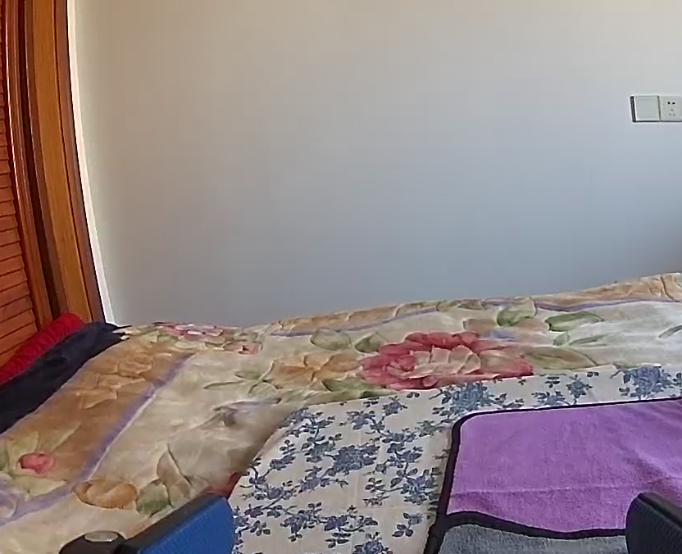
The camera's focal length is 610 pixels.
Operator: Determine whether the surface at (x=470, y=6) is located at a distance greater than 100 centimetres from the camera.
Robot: Yep
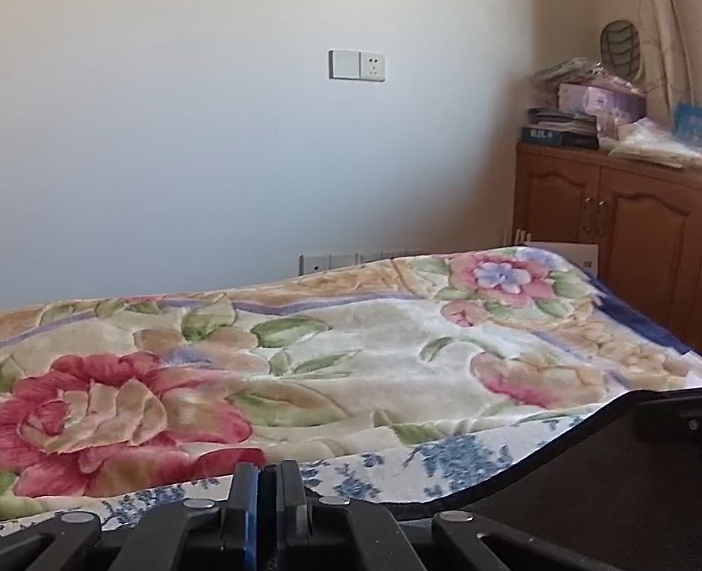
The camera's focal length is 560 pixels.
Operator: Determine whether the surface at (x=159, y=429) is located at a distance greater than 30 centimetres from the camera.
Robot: Yep
